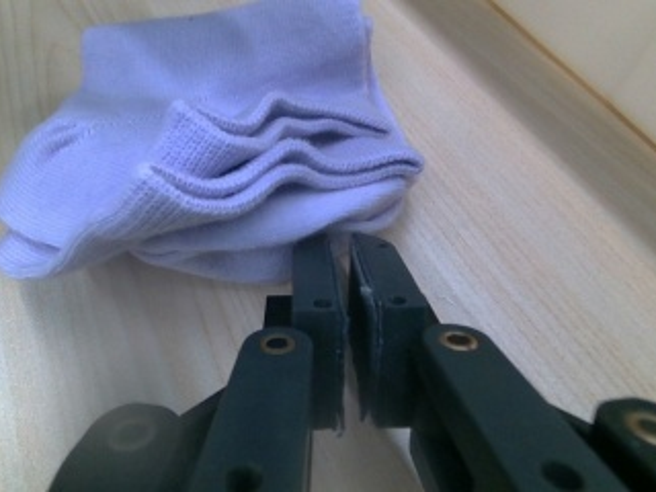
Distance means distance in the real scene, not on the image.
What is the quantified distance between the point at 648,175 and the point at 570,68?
42 mm

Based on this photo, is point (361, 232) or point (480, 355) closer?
point (480, 355)

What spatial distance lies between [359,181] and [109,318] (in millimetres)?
73

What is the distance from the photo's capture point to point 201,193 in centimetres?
7.9

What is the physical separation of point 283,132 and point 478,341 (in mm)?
54

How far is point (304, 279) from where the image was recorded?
0.083 metres

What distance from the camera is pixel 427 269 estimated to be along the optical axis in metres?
0.119

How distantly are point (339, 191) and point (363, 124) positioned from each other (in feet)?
0.059

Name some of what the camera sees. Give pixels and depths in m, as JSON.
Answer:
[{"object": "sock", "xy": [206, 173], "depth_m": 0.081}]

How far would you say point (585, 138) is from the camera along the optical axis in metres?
0.139

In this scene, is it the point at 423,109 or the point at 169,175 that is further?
the point at 423,109

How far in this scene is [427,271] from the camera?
0.119m

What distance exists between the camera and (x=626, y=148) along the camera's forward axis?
137 millimetres

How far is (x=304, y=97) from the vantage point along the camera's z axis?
0.319 ft

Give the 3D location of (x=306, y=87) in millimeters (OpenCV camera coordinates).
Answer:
(-5, -36, 102)

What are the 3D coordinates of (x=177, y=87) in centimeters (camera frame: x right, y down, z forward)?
(-3.3, -3.4, 9.4)

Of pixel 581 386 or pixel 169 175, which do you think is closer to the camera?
pixel 169 175

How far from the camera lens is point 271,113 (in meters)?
0.090
